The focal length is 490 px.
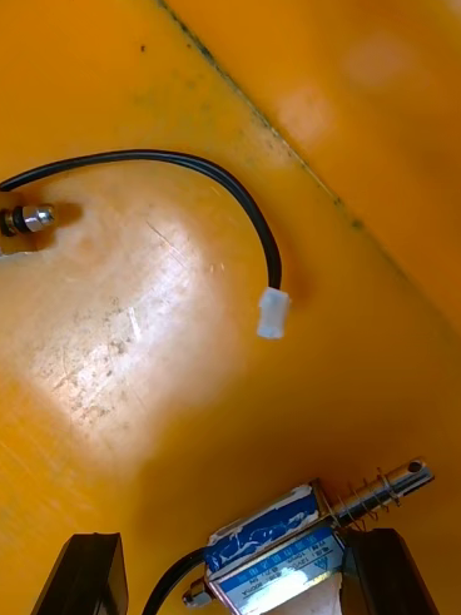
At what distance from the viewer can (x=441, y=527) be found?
0.115 metres

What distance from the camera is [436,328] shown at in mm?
109

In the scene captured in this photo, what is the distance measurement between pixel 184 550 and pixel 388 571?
5.4cm

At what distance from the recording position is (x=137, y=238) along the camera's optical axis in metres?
0.112

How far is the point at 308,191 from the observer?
10.7cm

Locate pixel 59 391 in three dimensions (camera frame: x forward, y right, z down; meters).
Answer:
(0.118, -0.041, 0.020)

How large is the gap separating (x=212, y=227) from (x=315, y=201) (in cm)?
2.3

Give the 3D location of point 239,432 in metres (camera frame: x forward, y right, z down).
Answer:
(0.116, 0.002, 0.030)

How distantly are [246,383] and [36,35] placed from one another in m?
0.089

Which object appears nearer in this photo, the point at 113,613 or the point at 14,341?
the point at 113,613

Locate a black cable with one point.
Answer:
(201, 164)

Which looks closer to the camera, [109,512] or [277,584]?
[277,584]

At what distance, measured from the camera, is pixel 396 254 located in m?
0.106

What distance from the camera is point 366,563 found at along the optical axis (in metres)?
0.089

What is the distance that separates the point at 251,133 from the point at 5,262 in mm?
63

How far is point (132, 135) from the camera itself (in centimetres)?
10.8

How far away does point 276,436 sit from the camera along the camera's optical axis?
0.115 m
